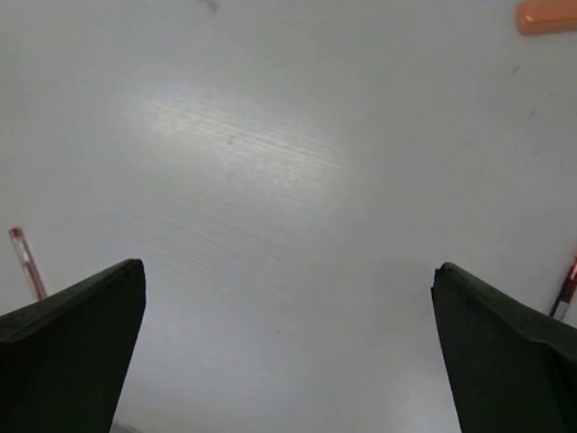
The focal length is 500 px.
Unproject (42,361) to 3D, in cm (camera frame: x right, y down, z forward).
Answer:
(-4.6, 2.7, 9.5)

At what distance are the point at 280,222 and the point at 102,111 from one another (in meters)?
0.19

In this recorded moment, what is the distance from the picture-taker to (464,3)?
381 mm

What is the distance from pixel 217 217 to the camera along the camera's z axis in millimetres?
435

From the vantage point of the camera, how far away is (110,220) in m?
0.46

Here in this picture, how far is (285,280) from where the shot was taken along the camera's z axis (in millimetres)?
422

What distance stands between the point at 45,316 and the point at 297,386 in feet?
1.15

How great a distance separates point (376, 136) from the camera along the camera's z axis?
40.0cm

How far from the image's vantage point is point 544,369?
0.255 ft

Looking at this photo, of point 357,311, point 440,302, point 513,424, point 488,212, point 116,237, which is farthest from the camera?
point 116,237

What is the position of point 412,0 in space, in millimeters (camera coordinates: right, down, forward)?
(98, -172, 390)

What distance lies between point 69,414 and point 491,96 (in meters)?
0.36

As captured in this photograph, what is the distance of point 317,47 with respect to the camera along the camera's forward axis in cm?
40.9

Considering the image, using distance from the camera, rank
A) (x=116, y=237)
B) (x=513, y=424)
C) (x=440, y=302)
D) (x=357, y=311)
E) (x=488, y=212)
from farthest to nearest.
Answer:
(x=116, y=237) → (x=357, y=311) → (x=488, y=212) → (x=440, y=302) → (x=513, y=424)

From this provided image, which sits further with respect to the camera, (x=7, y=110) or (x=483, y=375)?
(x=7, y=110)

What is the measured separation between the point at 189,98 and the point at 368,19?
0.17m

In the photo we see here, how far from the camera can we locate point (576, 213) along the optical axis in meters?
0.37

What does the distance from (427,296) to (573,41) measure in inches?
8.80

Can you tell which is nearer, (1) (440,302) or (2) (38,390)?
(2) (38,390)

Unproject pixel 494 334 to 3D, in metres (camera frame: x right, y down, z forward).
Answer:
(0.041, 0.024, 0.099)

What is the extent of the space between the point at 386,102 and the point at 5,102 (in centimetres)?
35.8

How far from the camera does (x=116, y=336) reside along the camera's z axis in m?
0.13

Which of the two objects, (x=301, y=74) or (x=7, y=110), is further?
(x=7, y=110)
